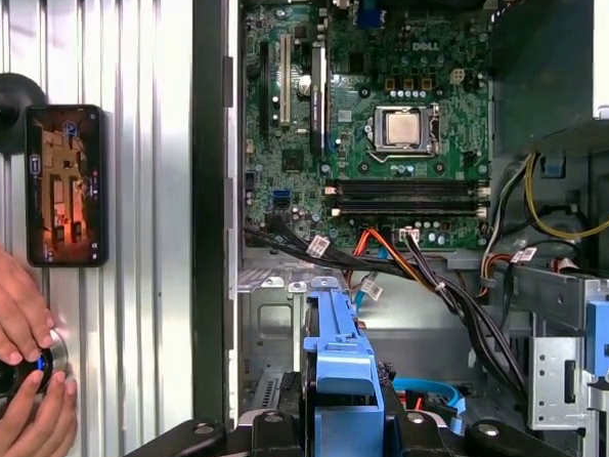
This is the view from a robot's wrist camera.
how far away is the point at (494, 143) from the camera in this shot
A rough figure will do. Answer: 0.40 meters
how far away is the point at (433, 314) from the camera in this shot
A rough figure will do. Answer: 0.42 meters
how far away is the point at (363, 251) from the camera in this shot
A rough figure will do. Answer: 0.36 meters
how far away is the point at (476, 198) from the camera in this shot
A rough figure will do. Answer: 0.39 meters
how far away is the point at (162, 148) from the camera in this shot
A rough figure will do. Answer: 0.43 meters
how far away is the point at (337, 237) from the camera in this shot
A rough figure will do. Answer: 0.40 meters
